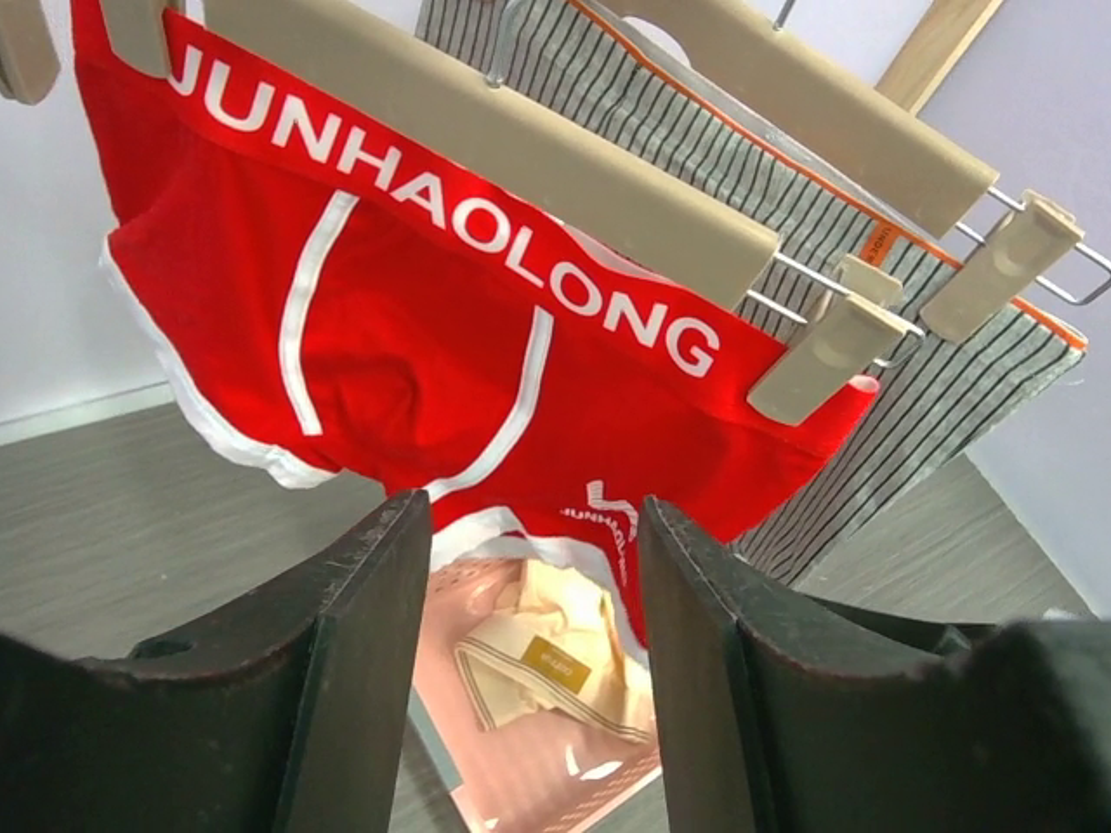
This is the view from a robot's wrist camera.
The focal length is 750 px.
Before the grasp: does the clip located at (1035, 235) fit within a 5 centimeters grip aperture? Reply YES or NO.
YES
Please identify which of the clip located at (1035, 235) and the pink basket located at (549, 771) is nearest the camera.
clip
